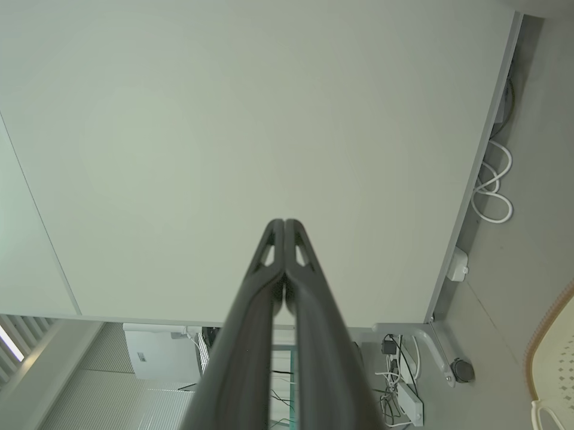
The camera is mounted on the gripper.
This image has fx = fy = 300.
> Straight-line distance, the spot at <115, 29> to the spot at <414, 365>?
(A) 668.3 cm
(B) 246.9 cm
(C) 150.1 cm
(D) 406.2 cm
C
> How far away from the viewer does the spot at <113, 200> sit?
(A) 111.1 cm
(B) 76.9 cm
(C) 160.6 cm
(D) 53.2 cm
B
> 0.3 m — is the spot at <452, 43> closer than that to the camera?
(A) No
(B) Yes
A
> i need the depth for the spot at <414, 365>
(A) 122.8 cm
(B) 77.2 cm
A
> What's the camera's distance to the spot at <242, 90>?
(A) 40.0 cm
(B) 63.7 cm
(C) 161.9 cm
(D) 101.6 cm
B
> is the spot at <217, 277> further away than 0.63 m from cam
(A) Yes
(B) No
A
